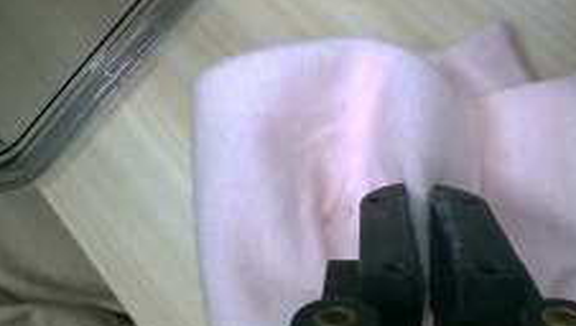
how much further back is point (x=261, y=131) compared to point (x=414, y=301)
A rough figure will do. 4 cm
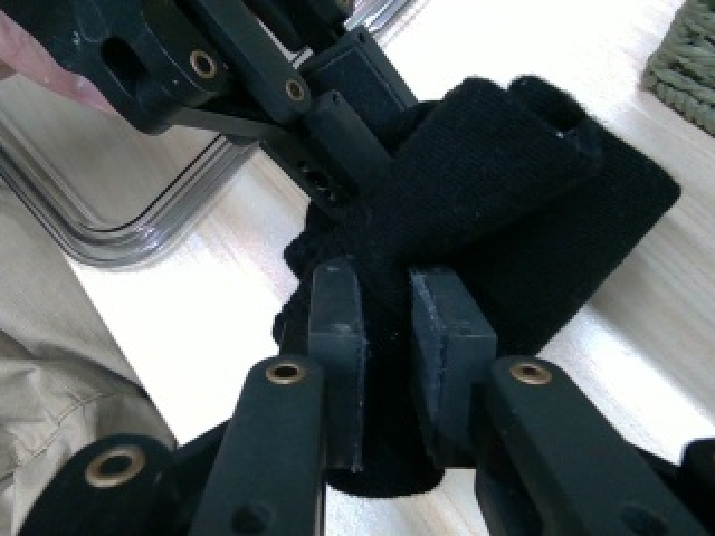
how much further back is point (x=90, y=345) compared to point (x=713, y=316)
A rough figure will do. 8 cm
